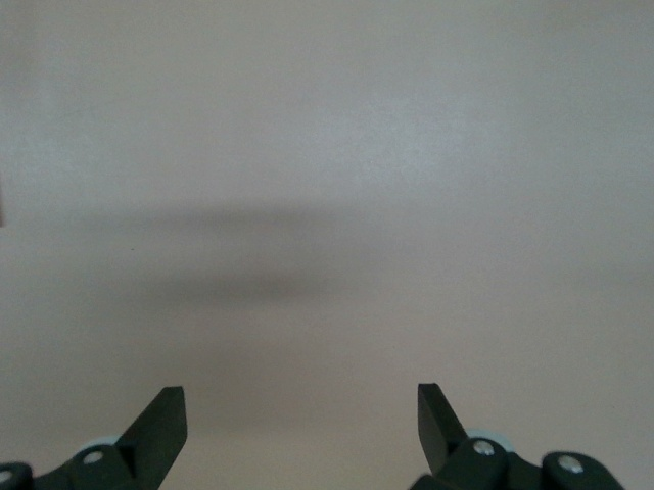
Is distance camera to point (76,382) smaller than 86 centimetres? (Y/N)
Y
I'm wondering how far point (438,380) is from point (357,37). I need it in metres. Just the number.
0.485
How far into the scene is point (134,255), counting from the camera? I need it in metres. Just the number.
0.546
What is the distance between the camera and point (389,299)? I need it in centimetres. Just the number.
55.7
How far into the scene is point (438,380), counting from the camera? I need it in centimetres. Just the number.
57.9
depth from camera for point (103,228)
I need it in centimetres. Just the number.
54.0
